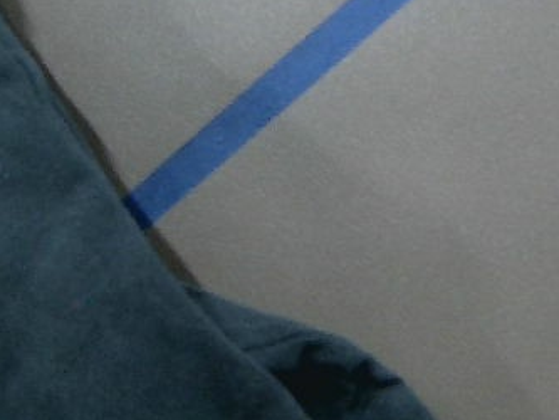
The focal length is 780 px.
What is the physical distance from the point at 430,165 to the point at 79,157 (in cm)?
7.8

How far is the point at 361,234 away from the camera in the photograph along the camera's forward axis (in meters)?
0.174

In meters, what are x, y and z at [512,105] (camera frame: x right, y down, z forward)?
(0.051, -0.023, 0.166)

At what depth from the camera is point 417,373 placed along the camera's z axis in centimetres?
16.8

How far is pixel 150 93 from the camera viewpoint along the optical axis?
19.3 centimetres

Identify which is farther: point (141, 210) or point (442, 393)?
point (141, 210)

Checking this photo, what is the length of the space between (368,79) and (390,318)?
0.054 m

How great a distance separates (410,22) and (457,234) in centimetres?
5.0

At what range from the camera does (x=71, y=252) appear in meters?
0.173

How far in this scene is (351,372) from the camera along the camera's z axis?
16.6 centimetres

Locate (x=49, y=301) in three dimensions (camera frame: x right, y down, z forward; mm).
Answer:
(-48, 19, 173)

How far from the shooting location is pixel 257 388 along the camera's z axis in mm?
162

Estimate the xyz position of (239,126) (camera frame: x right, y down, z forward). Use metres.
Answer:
(-0.009, -0.020, 0.185)

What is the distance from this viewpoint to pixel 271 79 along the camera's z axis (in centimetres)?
18.4

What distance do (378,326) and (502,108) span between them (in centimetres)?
5.6

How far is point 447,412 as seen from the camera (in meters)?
0.166

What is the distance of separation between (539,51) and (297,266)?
73 millimetres

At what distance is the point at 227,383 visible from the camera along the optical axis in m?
0.164

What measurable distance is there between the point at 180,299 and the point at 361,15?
0.076 meters

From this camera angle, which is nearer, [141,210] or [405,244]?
[405,244]
